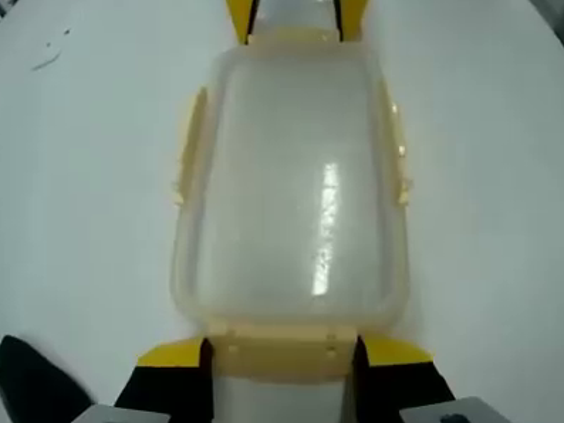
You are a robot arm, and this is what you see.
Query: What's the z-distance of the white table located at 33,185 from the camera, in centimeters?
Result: roughly 17.8 cm
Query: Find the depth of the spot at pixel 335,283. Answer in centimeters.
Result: roughly 12.7 cm
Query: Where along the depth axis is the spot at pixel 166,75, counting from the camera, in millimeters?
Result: roughly 194 mm
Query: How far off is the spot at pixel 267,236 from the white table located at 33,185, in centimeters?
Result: roughly 19.6 cm
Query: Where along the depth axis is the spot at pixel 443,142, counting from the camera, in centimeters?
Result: roughly 15.2 cm
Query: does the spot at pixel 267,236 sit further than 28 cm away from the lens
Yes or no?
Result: no
